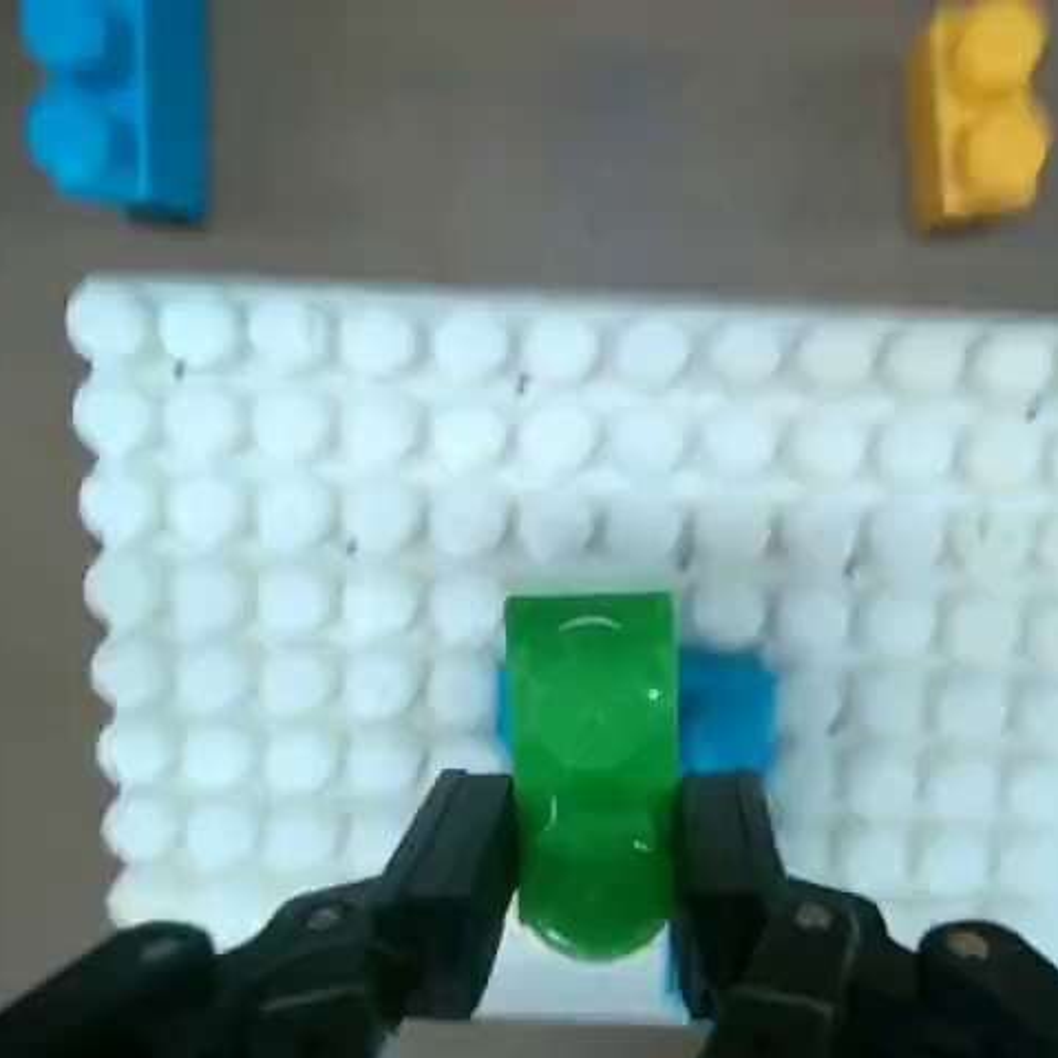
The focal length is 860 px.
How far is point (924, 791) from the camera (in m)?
0.328
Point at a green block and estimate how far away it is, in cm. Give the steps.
Pixel: (590, 661)
Opposite edges: (591, 597), (591, 957)
Span in pixels = 957 - 597 = 360 px
Actual span ~ 5.7 cm
Distance from the camera = focal length * actual span / span in pixels = 860 * 5.7 / 360 = 13.6 cm
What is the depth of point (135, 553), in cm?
31.0
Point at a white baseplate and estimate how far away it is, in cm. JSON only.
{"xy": [871, 498], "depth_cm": 31.1}
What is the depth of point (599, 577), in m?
0.315
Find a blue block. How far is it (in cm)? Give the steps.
Pixel: (113, 131)
Opposite edges: (29, 111), (206, 111)
Span in pixels = 206 - 29 = 177 px
Actual span ~ 5.9 cm
Distance from the camera = focal length * actual span / span in pixels = 860 * 5.9 / 177 = 28.7 cm
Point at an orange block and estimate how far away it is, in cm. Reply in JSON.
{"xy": [979, 131], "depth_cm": 27.3}
